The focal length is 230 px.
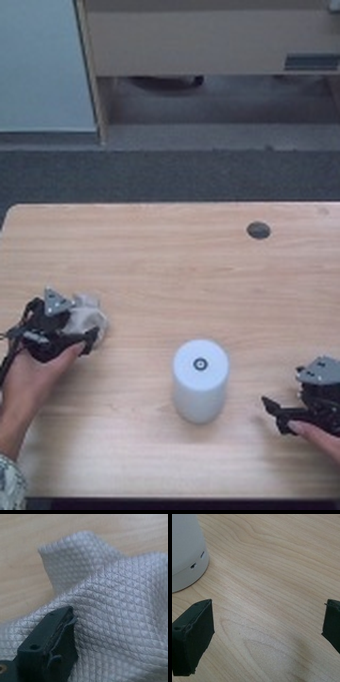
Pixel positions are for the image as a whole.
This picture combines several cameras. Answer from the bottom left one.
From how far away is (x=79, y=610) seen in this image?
0.094 meters

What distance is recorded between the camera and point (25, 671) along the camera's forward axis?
0.227ft

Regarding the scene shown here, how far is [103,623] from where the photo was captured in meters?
0.089

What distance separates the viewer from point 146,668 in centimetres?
8.2

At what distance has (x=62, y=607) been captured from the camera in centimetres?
9.6

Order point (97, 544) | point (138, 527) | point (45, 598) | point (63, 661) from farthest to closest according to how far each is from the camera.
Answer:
point (138, 527) > point (45, 598) > point (97, 544) > point (63, 661)

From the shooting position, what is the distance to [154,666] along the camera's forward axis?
0.267ft

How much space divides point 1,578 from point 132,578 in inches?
4.35

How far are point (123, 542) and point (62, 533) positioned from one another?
0.156 feet

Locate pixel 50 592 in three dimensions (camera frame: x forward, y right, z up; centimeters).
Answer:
(15.8, -2.1, 0.3)

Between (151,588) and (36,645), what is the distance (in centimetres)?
4.7

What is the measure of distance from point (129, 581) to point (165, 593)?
0.66 inches

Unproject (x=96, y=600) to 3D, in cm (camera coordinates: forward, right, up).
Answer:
(9.0, 0.5, -0.1)

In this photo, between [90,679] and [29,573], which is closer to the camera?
[90,679]

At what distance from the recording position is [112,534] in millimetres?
176

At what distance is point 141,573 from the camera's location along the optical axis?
9.0cm

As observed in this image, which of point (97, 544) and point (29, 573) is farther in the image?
point (29, 573)
